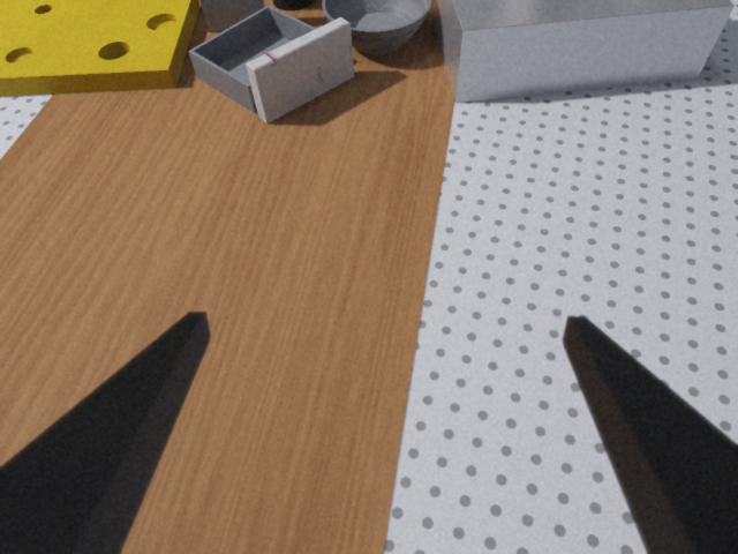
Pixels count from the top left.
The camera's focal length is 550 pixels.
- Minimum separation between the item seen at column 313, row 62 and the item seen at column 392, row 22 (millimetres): 6
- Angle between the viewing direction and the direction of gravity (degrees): 35
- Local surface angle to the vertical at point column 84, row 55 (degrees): 90
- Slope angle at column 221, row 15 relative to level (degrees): 90
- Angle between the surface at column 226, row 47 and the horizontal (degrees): 90
